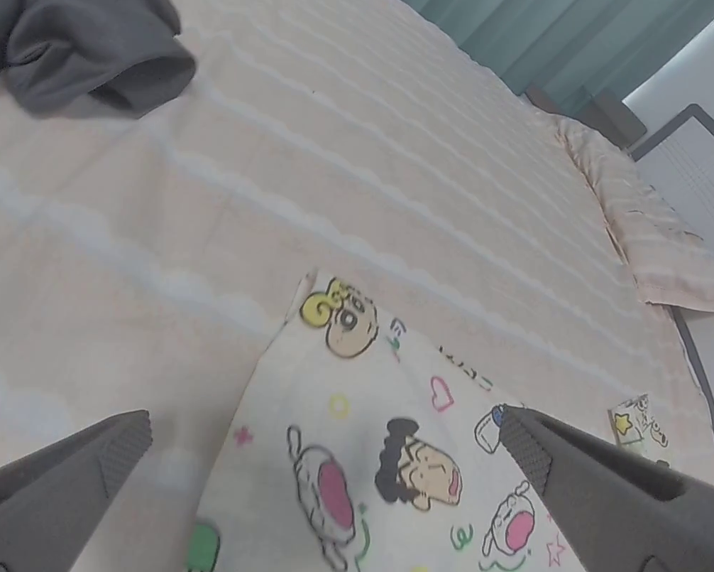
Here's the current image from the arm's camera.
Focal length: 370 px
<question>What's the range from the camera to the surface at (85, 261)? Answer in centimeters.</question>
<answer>Around 13.6 centimeters.</answer>
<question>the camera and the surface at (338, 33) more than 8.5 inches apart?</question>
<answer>Yes.</answer>
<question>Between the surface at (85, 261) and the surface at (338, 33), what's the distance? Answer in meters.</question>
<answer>Around 0.457 meters.</answer>
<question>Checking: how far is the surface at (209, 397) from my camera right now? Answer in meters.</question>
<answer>Around 0.146 meters.</answer>
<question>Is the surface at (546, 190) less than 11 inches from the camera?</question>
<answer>No.</answer>
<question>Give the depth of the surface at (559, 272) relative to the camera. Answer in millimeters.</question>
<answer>Around 443 millimeters.</answer>
